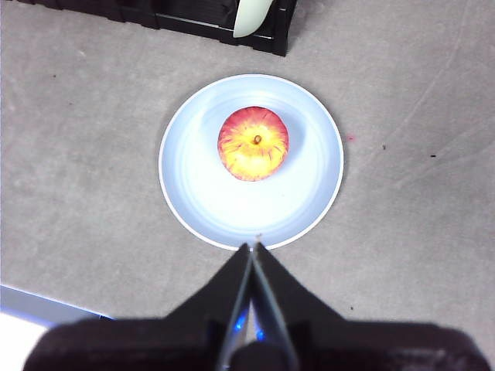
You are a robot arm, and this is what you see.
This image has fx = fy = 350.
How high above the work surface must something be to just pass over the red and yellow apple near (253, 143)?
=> 6.9 centimetres
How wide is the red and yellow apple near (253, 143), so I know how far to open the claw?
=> 7.0 centimetres
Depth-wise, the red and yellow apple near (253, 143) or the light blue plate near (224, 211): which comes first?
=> The red and yellow apple
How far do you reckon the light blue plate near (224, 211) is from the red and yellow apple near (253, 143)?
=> 9.4 centimetres
